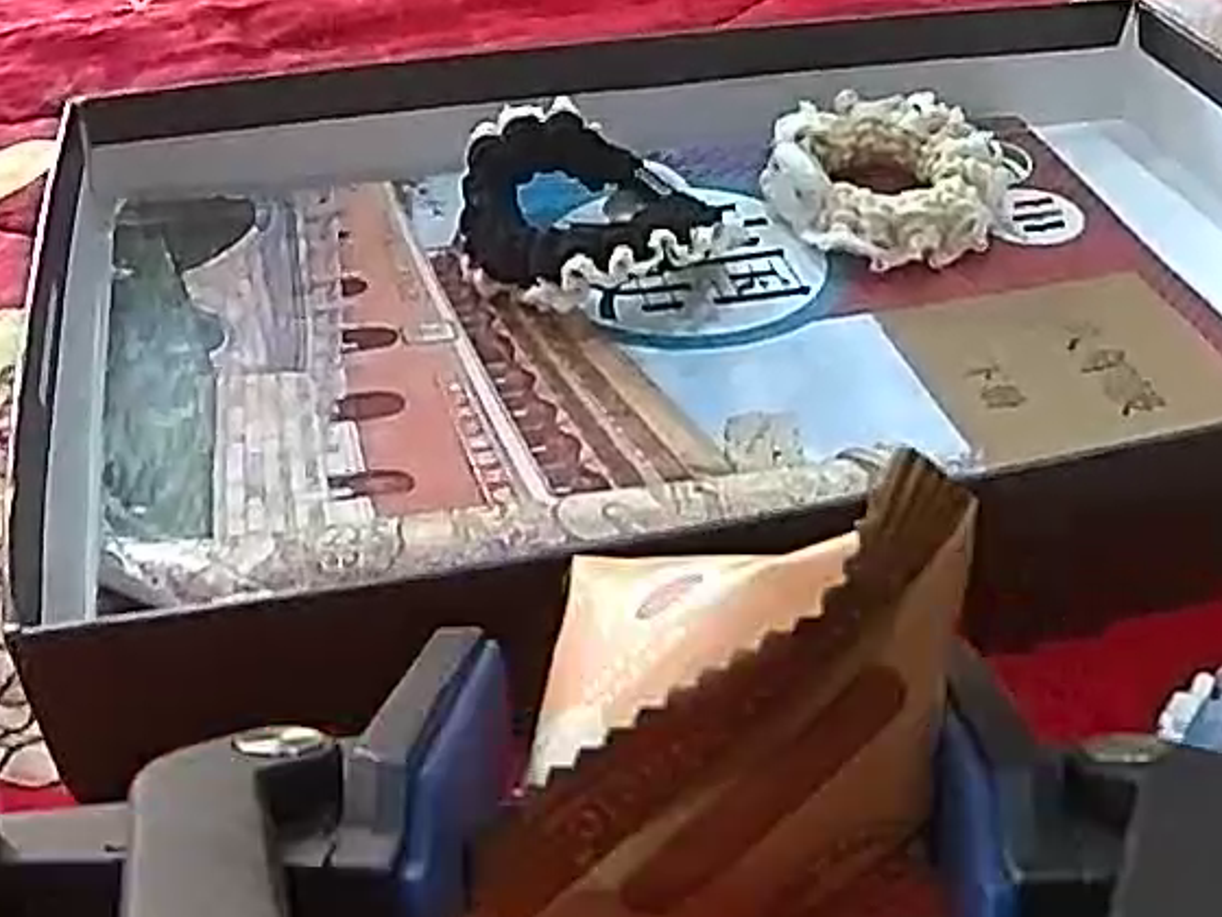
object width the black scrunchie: 56 mm
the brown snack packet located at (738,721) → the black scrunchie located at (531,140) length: 291 mm
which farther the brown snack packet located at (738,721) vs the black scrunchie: The black scrunchie
